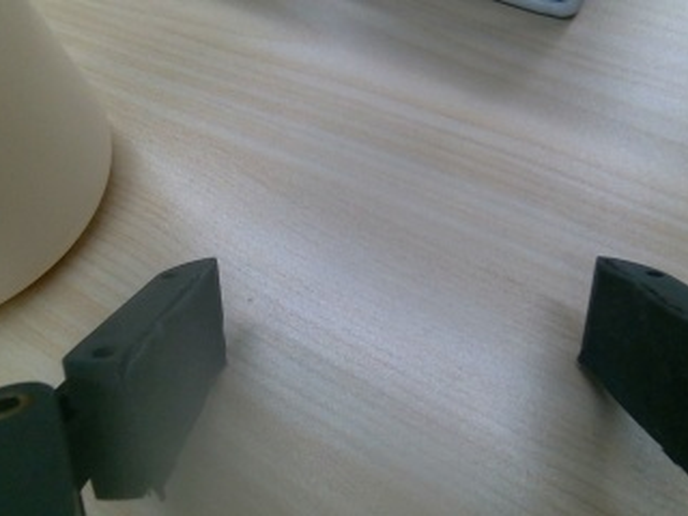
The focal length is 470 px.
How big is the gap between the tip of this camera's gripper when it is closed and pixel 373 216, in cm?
2.0

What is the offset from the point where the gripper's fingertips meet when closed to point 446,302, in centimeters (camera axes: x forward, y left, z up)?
(-0.4, -1.1, -0.4)

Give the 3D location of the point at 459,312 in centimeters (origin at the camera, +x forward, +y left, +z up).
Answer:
(10.7, -2.7, -1.3)

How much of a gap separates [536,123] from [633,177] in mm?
30

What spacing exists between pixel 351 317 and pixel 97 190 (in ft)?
0.23

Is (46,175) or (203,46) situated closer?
(46,175)

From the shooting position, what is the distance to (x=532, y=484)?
8.9 centimetres

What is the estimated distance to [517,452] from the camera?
9.2cm

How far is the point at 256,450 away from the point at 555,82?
13.2 centimetres

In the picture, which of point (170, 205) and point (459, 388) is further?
point (170, 205)

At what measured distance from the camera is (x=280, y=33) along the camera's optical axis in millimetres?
156

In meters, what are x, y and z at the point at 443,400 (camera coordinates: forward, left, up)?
(0.098, -0.021, -0.030)

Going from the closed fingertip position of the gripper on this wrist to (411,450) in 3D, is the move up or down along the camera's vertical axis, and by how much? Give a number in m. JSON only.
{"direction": "down", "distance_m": 0.032}

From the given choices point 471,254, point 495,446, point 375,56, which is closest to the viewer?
point 495,446

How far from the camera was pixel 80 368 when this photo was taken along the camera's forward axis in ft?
0.19

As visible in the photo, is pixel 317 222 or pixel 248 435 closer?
pixel 248 435

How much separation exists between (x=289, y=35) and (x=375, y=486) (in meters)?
0.14

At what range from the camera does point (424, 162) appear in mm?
128

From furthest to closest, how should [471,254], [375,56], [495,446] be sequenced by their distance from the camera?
[375,56], [471,254], [495,446]

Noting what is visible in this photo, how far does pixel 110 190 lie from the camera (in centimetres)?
12.7

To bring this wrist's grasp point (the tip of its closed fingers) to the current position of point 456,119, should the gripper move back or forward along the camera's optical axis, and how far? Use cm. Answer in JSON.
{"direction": "forward", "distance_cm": 2.3}

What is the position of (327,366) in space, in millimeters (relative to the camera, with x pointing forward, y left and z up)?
(102, 3, -24)

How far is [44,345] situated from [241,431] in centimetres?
5.0

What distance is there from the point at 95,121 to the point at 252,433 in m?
0.09

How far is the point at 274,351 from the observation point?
0.342ft

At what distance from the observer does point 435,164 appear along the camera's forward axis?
0.13 meters

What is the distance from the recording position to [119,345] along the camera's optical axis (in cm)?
6.2
